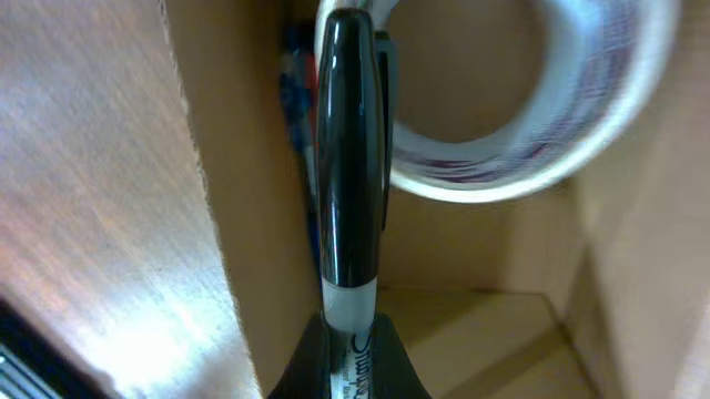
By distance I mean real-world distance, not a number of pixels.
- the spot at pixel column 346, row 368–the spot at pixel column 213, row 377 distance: 10 inches
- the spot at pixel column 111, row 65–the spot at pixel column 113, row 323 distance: 8 inches
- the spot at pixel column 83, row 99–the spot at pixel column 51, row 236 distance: 4 inches
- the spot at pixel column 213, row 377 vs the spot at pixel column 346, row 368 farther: The spot at pixel column 213, row 377
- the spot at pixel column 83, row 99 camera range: 8 inches
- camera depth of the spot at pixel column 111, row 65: 8 inches
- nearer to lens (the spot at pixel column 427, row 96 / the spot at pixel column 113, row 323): The spot at pixel column 427, row 96
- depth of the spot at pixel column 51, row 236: 10 inches
